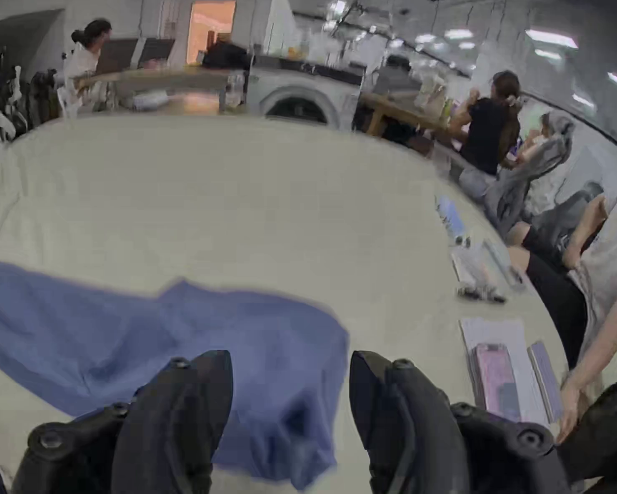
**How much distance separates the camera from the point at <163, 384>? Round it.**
6 cm

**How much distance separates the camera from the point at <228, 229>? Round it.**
32 cm

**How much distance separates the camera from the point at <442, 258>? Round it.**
39 cm

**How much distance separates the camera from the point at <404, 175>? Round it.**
67 cm

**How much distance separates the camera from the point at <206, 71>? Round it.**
85 cm

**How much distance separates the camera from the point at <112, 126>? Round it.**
59 cm

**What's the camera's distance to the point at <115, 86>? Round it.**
89 cm

